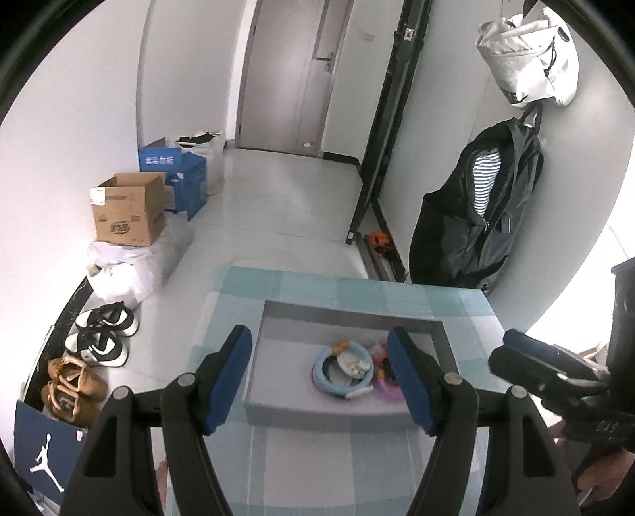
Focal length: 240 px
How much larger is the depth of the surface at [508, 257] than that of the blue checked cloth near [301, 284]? roughly 107 mm
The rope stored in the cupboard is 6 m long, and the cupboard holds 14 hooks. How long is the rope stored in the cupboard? The rope is 6 m long.
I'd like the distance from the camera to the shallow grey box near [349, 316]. roughly 221 mm
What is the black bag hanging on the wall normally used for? It is used for carrying belongings.
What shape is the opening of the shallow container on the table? Rectangular
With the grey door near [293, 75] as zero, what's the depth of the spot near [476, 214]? roughly -1318 mm
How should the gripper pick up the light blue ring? Gently pinch its rim.
